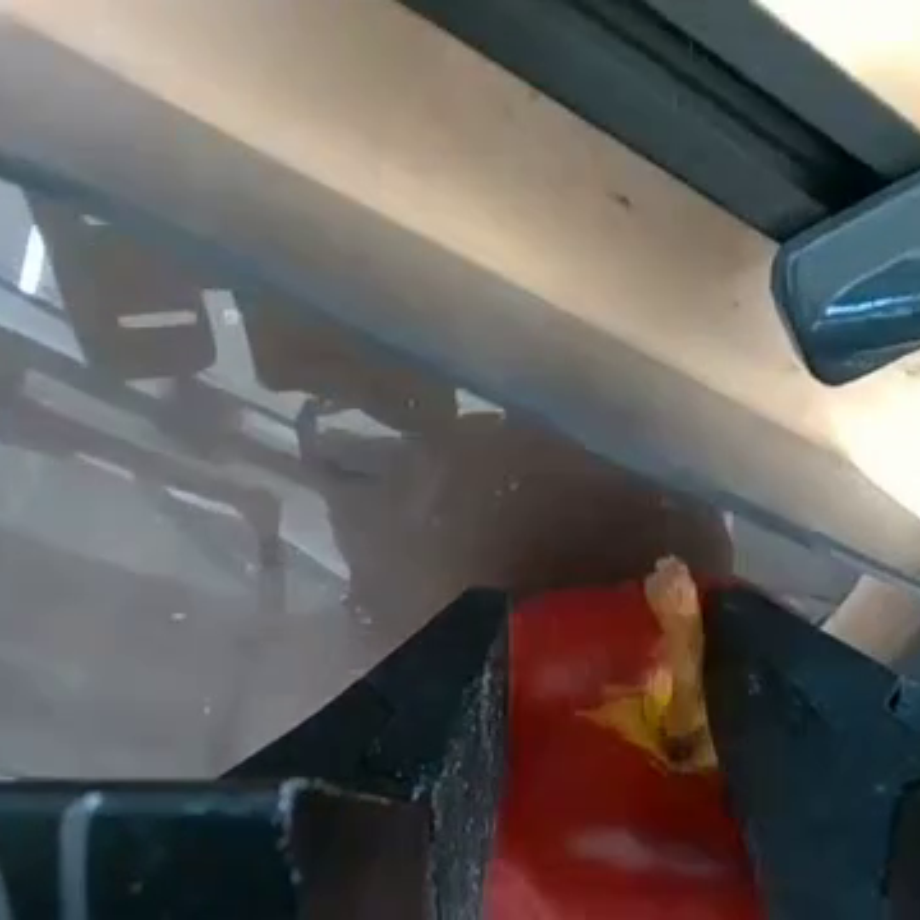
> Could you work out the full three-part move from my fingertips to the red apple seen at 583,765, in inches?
Left 0.2 inches, down 0.5 inches and back 0.7 inches
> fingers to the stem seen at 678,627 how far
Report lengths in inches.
0.4 inches
